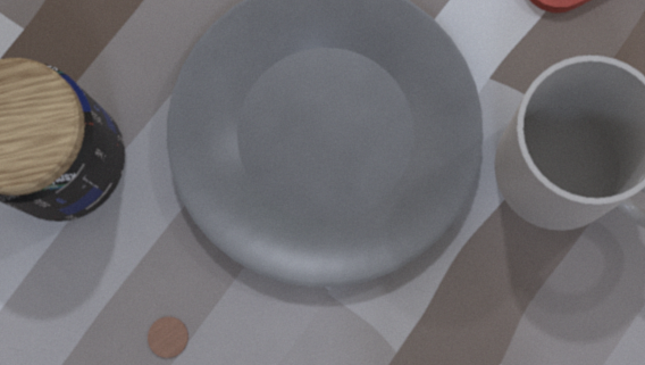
the spot at pixel (421, 51) / the jar @ (33, 140) distance: 24.1 cm
the coin @ (167, 337) z-depth: 65.9 cm
the jar @ (33, 140) distance to camera: 57.8 cm
the spot at pixel (229, 32) distance from lens: 67.6 cm
the mug @ (588, 148) distance from the spot at pixel (430, 84): 10.5 cm
3D distance between the coin @ (167, 337) and the spot at pixel (229, 32): 19.1 cm
depth reading for the mug @ (588, 148): 66.4 cm
foreground pick, the spot at pixel (544, 193) vs the spot at pixel (245, 326): the spot at pixel (544, 193)
